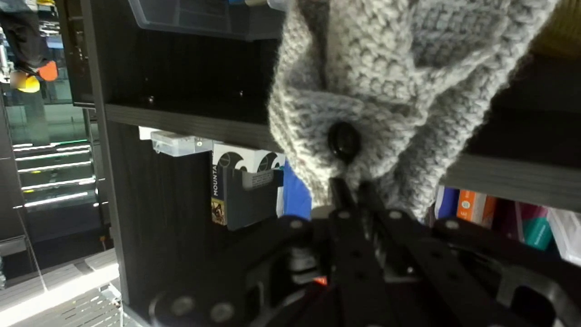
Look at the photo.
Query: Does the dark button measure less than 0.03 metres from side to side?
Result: Yes.
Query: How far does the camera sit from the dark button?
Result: ~0.155 metres.
